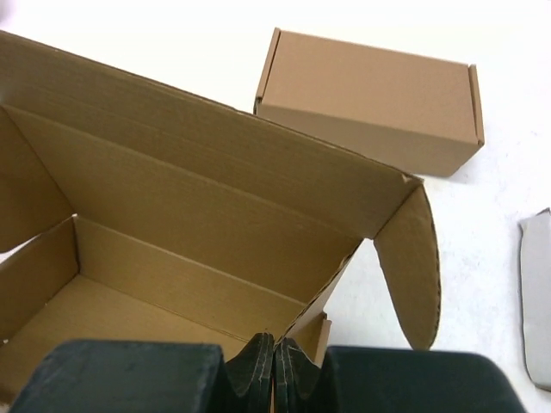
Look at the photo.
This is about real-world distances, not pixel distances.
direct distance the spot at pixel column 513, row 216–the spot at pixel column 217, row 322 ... 0.258 m.
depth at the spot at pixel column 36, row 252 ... 0.194 m.
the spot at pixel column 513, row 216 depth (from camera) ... 0.285 m.
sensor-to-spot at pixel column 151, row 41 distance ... 0.363 m.
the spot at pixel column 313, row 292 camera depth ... 0.172 m.
